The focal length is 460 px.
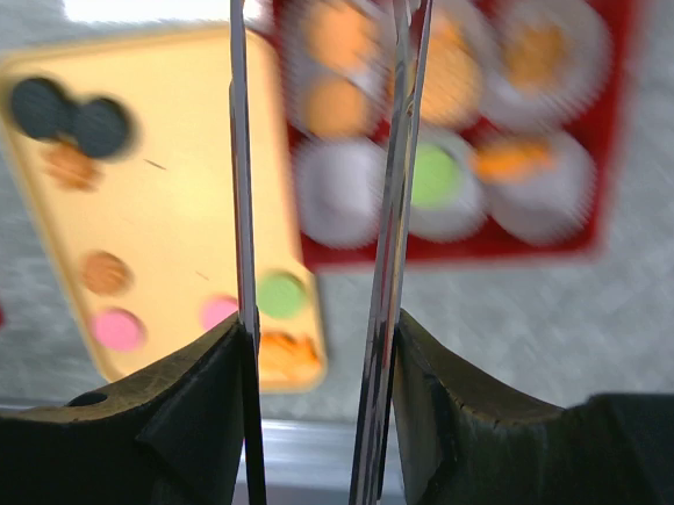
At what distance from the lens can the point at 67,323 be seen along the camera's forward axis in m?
0.43

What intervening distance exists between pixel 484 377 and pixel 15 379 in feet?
1.76

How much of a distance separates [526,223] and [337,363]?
20.7cm

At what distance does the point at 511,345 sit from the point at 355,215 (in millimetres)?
183

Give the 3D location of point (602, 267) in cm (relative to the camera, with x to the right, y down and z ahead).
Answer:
(21.2, 1.2, 36.1)

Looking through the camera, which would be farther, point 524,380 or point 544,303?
point 524,380

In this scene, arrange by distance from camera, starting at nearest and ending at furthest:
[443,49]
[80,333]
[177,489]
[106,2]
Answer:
[177,489]
[443,49]
[106,2]
[80,333]

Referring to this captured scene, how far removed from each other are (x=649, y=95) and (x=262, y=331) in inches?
13.55

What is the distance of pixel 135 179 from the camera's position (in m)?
0.36

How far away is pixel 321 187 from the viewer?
0.35m

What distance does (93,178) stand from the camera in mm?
360

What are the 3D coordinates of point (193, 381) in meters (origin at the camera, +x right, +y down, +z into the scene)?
(-0.027, 0.024, 0.086)

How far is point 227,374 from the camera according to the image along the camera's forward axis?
0.11m

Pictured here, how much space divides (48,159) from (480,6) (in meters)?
0.33

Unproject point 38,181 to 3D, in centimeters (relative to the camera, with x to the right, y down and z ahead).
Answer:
(-24.1, -5.7, 36.8)

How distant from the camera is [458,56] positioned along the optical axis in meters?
0.28

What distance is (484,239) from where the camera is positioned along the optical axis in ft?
1.11

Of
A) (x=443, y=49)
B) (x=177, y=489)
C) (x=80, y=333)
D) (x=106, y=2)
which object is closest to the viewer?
(x=177, y=489)

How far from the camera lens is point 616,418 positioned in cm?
3.2

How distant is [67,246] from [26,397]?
207 millimetres

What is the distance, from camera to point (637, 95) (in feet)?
1.01

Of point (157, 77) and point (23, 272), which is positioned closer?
point (157, 77)

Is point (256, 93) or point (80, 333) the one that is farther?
point (80, 333)
